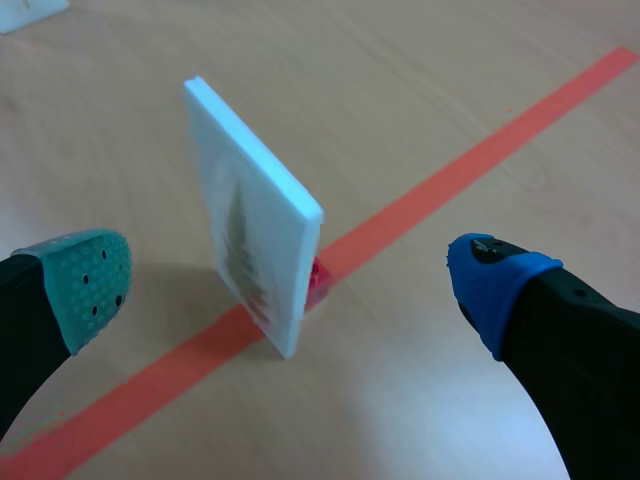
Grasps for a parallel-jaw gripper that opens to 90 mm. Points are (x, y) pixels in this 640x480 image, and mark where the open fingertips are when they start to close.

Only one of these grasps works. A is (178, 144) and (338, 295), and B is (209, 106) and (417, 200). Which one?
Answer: A

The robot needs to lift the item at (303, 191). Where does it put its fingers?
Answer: [[171, 135], [350, 308]]

